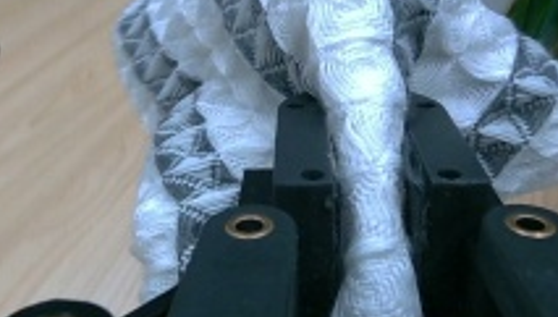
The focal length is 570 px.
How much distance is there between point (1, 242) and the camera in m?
0.277

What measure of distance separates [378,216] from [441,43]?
5.2 cm

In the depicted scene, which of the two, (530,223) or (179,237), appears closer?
(530,223)

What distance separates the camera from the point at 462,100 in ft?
0.415

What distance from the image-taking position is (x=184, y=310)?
62 mm

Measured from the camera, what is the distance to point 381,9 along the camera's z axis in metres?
0.105

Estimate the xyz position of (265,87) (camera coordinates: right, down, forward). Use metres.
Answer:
(-0.003, -0.016, 0.130)

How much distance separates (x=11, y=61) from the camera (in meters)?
0.403

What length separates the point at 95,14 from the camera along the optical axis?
45.7 cm

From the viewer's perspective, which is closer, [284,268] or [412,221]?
[284,268]

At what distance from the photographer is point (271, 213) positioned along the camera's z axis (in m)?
0.079

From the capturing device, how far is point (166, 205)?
13.0 centimetres

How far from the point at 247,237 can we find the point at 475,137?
0.234ft

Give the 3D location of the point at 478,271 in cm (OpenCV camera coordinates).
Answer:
(2.8, 1.6, 7.9)

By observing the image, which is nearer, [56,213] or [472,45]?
[472,45]

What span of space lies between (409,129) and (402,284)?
0.028 metres

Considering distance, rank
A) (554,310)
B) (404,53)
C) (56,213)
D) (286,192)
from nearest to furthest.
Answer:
(554,310)
(286,192)
(404,53)
(56,213)

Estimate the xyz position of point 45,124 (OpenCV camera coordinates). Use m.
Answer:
(-0.138, -0.020, 0.348)

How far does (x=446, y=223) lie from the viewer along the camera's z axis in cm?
8.2

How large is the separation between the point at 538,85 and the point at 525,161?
0.017 metres

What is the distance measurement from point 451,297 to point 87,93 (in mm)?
331

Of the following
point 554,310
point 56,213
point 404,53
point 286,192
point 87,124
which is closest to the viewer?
point 554,310
